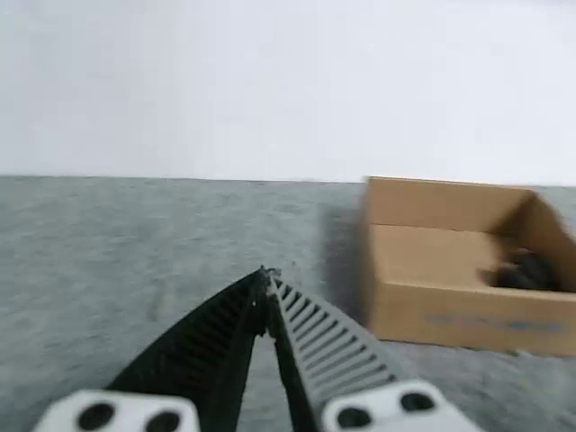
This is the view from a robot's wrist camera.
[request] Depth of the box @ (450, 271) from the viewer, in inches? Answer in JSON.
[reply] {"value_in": 13.3}
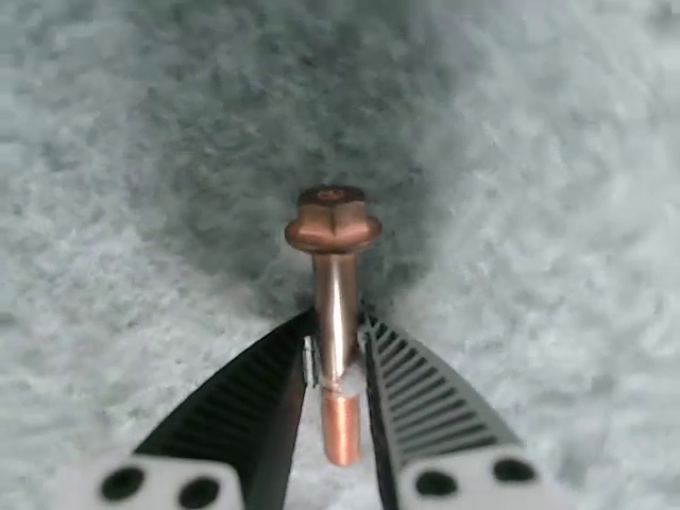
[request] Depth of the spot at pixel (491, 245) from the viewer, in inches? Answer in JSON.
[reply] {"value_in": 4.9}
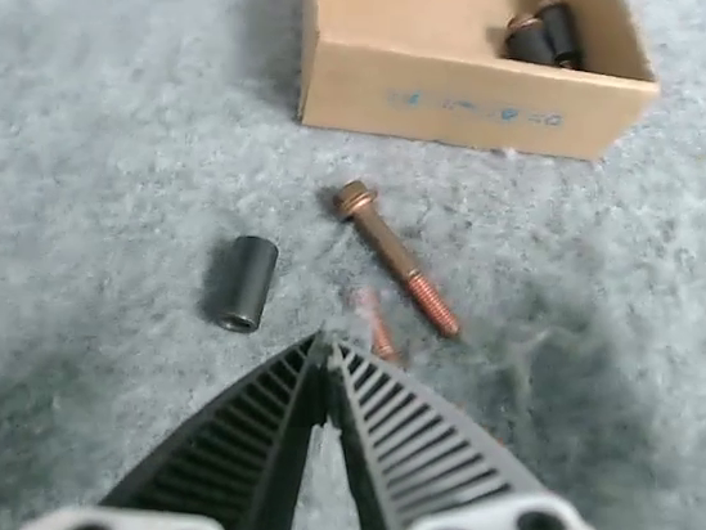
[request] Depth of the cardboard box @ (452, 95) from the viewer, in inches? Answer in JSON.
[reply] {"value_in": 9.7}
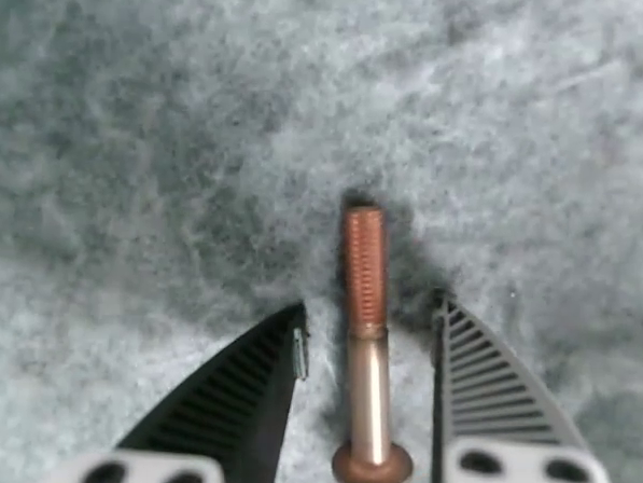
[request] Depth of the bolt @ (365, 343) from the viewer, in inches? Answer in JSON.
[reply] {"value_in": 4.2}
